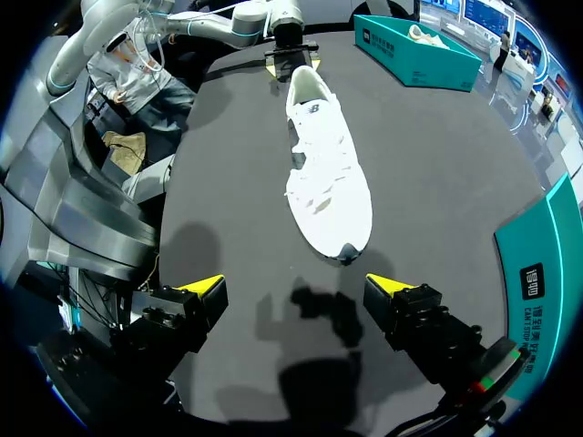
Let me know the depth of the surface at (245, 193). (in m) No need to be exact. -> 0.31m.
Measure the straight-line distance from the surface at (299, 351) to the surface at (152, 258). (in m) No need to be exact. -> 0.63m.
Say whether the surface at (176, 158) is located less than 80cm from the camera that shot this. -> Yep.
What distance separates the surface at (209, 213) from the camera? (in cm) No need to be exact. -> 31cm.
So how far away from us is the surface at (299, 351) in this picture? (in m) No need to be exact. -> 0.20m.
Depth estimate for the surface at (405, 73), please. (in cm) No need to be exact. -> 34cm.
